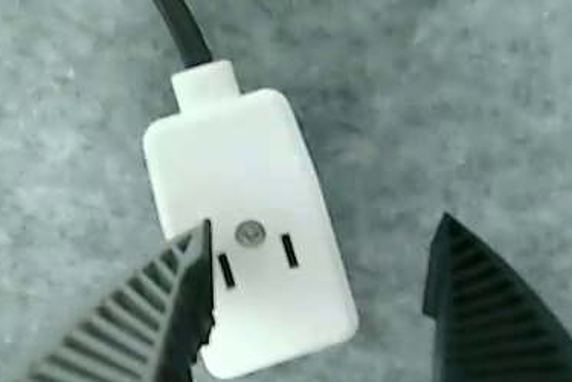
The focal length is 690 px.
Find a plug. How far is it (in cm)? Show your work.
Position in the image: (228, 161)
Edge pixels: (197, 68), (289, 359)
Size in pixels = sqrt((289 - 197)^2 + (359 - 68)^2) = 305 px
Real size ≈ 5.5 cm
Distance from the camera = focal length * real size / size in pixels = 690 * 5.5 / 305 = 12.4 cm
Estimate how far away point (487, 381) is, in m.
0.086
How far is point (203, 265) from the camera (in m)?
0.112
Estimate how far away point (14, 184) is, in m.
0.150
